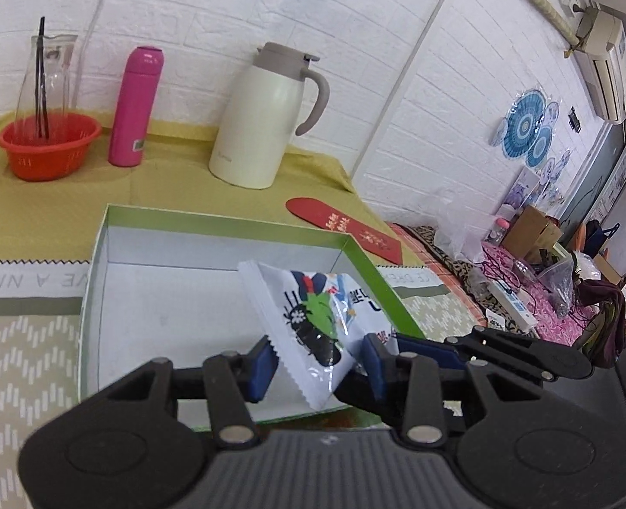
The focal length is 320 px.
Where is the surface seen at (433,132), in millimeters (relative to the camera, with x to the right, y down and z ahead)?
(336, -349, 817)

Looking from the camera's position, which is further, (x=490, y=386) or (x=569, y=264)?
(x=569, y=264)

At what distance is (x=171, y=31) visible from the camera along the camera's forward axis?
41.2 centimetres

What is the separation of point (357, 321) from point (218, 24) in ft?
1.824

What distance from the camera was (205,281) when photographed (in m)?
0.320

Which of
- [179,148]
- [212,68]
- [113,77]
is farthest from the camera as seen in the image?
[179,148]

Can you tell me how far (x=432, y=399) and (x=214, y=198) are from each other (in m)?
0.469

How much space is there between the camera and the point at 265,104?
1.580 ft

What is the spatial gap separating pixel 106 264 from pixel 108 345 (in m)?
0.089

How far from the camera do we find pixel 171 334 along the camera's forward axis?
251 mm

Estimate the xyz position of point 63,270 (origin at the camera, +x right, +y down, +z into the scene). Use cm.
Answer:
(-24.6, 1.3, 24.5)

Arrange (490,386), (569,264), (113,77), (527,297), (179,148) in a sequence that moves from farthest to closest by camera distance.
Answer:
(569,264)
(527,297)
(179,148)
(113,77)
(490,386)

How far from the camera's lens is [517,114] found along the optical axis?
36.14 inches

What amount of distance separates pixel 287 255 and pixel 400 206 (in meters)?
0.677

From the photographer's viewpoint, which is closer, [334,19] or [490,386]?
[490,386]

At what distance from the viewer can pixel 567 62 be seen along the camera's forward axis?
2.736 feet

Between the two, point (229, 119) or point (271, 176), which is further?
point (271, 176)

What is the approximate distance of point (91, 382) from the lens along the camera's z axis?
0.154 meters

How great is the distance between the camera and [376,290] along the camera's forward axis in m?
0.337

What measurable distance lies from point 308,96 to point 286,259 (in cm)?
41.7

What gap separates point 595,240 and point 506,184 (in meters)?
1.898

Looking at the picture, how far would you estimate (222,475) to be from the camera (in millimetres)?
46

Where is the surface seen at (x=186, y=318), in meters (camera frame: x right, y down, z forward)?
(-0.115, 0.057, 0.272)
